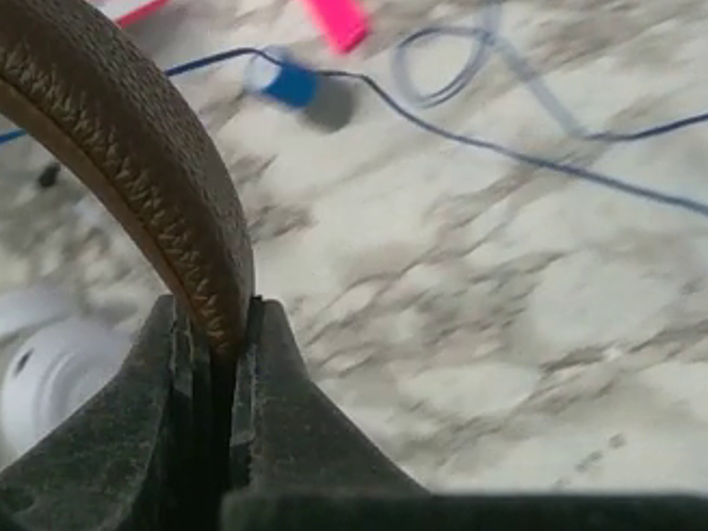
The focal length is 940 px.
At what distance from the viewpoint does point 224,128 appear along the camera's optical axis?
0.604 m

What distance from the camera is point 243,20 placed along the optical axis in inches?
24.11

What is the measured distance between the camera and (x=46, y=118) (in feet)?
0.347

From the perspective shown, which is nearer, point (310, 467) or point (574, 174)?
point (310, 467)

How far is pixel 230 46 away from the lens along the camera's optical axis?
616mm

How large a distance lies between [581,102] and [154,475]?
0.409 meters

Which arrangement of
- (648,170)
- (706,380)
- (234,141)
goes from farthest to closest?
(234,141)
(648,170)
(706,380)

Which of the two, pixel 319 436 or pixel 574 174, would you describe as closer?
pixel 319 436

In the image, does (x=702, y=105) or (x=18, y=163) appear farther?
(x=18, y=163)

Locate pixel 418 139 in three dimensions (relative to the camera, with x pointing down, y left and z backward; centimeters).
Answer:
(-6.8, -3.4, -50.9)

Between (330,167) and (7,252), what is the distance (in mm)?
330

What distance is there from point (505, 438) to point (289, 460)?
37.8 cm

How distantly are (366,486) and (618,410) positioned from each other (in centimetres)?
36.3

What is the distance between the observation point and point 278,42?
0.590 m

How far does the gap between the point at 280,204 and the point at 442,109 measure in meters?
0.118

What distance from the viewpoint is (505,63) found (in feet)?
1.587

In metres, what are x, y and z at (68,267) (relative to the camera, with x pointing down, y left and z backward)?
(0.001, 0.211, -0.678)

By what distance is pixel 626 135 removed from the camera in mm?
438

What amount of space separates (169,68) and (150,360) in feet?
1.871

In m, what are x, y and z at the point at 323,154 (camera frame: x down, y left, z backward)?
(-0.065, 0.019, -0.547)

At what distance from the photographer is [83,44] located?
107 millimetres

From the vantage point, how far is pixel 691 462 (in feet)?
1.307

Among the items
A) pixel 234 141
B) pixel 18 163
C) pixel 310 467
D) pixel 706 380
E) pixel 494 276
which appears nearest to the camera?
pixel 310 467
